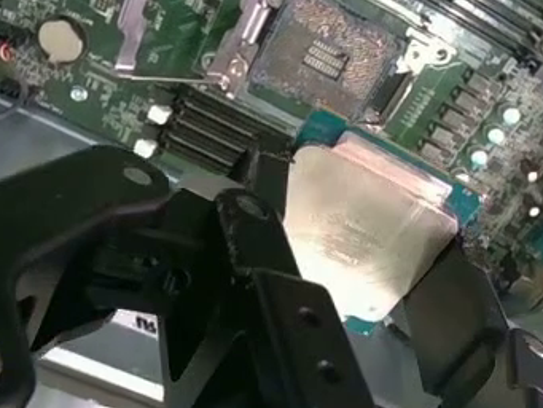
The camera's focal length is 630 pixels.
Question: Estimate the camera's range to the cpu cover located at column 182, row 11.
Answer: 300 millimetres

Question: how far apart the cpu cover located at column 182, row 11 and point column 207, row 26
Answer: 13 millimetres

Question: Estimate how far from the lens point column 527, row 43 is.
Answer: 288 millimetres

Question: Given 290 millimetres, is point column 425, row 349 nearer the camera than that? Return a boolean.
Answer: true

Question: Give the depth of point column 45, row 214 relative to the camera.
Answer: 85 millimetres

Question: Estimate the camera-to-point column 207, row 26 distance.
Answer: 302 millimetres

